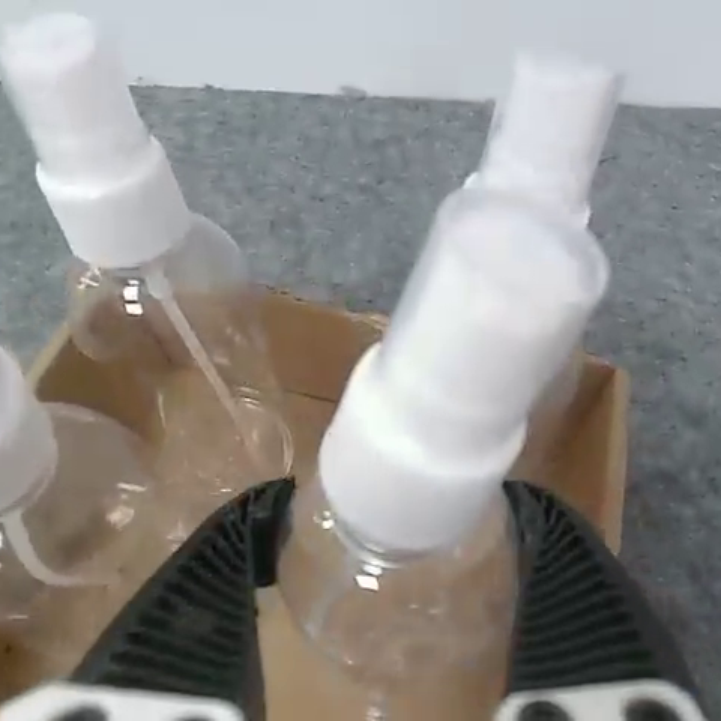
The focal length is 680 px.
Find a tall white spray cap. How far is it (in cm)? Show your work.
Pixel: (104, 173)
Endpoints: (40, 162), (137, 115)
Size in the image = sqrt((137 - 40)^2 + (162 - 115)^2) = 108 px
Actual size: about 2.1 cm
Distance = focal length * actual size / size in the image = 680 * 2.1 / 108 = 13.2 cm
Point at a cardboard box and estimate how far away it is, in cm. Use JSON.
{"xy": [317, 341], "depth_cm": 24.2}
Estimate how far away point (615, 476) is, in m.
0.193
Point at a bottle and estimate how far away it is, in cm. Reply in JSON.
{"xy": [164, 296], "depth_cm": 16.4}
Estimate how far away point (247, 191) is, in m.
0.336
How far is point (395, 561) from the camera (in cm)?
10.4
